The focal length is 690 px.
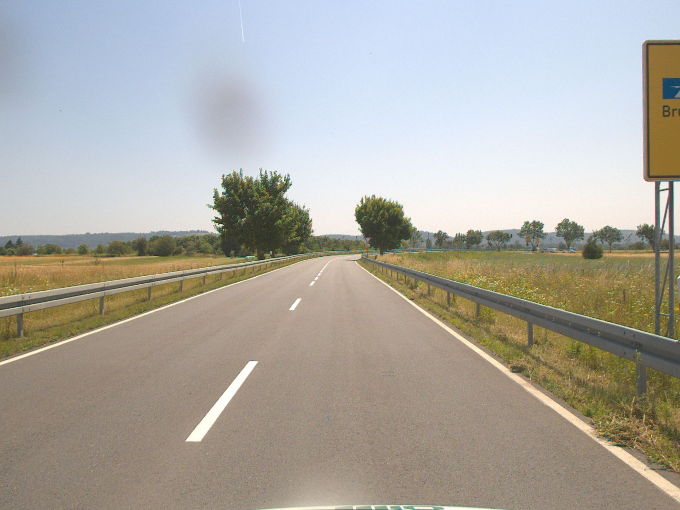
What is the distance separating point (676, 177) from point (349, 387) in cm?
503

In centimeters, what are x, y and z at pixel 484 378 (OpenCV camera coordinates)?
(173, 141, 821)

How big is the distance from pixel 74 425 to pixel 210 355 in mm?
4037

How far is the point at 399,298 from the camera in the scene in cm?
2180

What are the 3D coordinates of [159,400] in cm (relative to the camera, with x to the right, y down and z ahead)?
(-186, 142, 711)

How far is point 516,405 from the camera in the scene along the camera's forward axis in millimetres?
6872

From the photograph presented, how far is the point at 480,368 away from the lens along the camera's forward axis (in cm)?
892

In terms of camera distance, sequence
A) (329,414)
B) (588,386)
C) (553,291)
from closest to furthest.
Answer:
(329,414)
(588,386)
(553,291)

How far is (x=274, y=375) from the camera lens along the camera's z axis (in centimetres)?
842

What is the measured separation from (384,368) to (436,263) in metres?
25.5

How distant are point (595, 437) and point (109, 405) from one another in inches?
179

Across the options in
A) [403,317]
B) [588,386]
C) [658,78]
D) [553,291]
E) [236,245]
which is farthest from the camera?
[236,245]

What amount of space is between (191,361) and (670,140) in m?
7.00

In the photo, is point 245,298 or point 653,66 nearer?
point 653,66

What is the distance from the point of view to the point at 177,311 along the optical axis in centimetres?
1681

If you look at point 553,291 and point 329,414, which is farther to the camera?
point 553,291

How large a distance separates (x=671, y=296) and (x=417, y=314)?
234 inches

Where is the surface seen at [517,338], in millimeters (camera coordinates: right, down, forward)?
(2920, 1310, 11237)

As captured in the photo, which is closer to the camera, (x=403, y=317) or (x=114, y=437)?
(x=114, y=437)

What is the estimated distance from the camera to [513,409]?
6644 mm

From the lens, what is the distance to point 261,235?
72207mm

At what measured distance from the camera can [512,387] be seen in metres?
7.68

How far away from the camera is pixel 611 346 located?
7.32m
